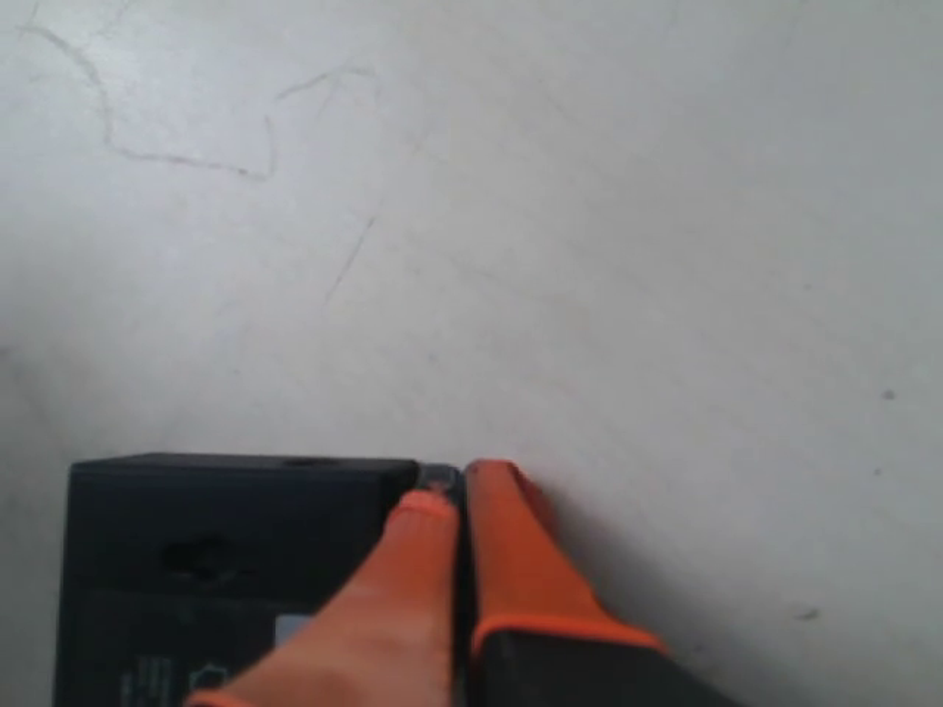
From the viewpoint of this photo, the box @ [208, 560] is 10.4cm away.
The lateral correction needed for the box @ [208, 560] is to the left.
